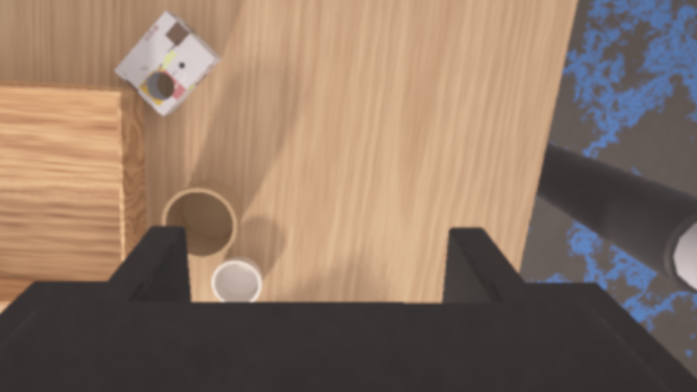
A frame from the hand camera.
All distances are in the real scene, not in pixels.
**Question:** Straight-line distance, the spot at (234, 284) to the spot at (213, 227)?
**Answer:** 6.6 cm

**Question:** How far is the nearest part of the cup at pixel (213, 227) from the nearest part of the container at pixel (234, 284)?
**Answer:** 1.9 cm

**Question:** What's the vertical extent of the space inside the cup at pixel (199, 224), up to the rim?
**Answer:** 4.3 cm

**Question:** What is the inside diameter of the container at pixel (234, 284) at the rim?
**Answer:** 4.4 cm

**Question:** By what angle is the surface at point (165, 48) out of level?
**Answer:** 0°

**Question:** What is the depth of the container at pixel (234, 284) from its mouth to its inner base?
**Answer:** 1.6 cm

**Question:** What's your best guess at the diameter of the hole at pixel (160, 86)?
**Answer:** 2.5 cm

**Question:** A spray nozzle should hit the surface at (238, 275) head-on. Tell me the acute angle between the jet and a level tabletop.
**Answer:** 90°

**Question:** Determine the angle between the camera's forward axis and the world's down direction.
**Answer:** 15°

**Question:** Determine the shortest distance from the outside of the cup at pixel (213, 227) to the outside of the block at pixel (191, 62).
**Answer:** 6.8 cm

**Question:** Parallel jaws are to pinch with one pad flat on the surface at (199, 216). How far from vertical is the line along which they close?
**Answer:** 0°

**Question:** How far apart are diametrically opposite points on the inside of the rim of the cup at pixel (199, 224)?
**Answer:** 6.1 cm

